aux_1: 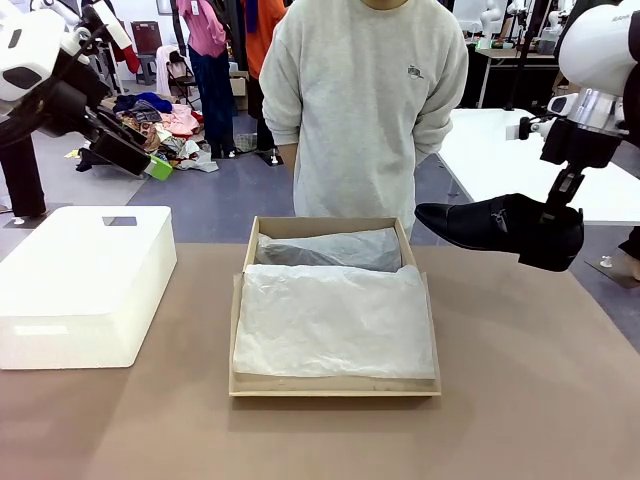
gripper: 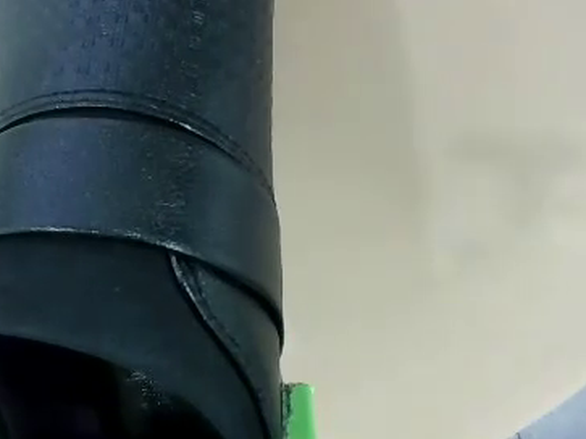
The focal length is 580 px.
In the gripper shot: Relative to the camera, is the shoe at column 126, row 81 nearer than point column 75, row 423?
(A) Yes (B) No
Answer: A
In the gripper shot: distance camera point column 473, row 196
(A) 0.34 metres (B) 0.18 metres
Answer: A
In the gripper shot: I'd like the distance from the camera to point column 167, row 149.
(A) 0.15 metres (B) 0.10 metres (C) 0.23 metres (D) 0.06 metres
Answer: B
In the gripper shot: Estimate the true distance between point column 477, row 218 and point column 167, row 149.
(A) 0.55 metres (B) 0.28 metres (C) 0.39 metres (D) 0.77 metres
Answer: B
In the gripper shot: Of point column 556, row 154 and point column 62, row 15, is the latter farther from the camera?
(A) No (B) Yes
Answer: A
